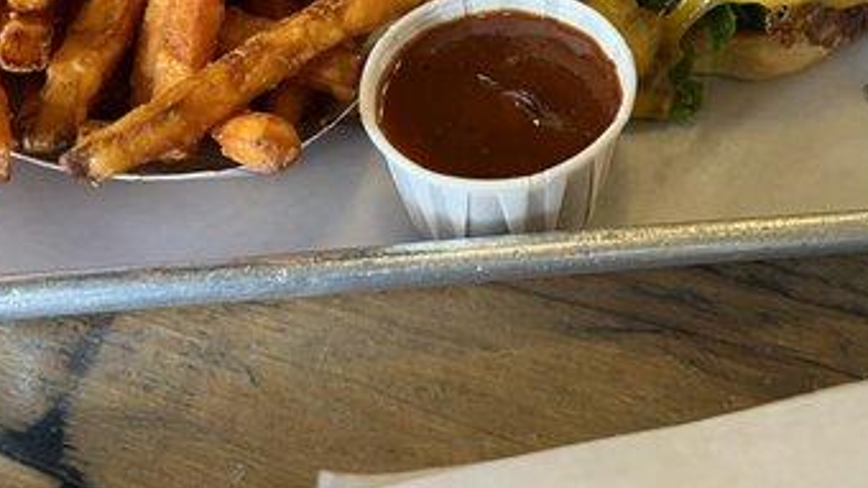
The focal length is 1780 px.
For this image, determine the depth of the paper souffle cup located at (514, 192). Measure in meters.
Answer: 0.394 m
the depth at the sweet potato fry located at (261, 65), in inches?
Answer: 15.8 in
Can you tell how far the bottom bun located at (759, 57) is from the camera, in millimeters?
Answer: 459 mm
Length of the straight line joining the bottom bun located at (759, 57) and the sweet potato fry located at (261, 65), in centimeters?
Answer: 13.2 cm
